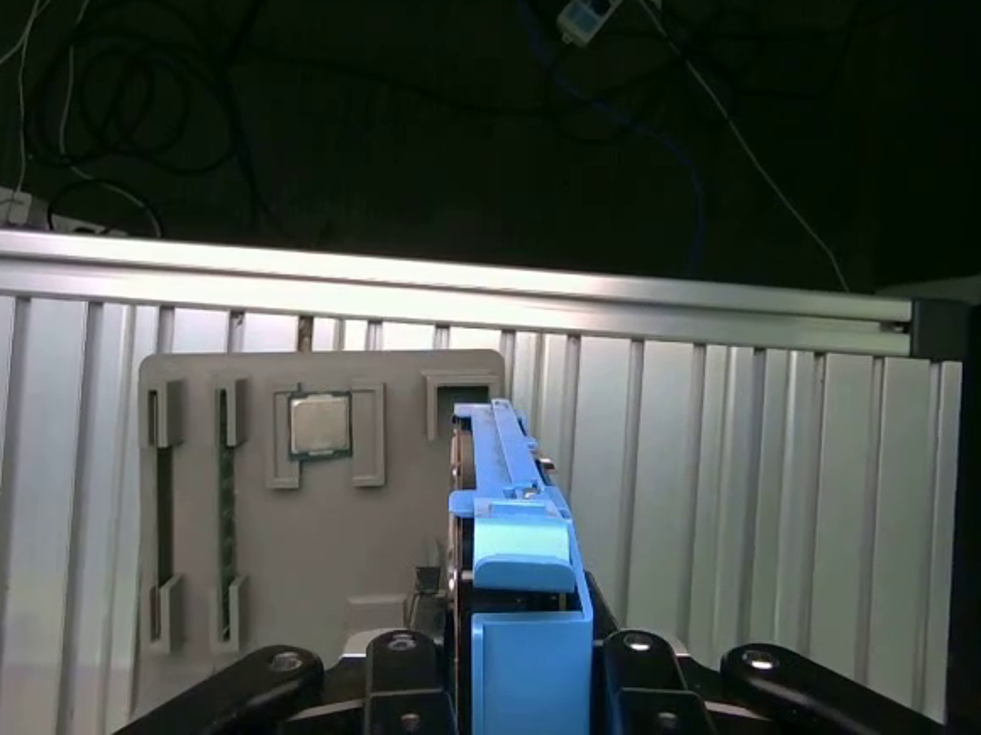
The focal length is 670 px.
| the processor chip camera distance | 0.377 metres. |
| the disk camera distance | 0.173 metres. |
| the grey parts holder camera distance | 0.377 metres. |
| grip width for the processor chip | 0.033 metres. |
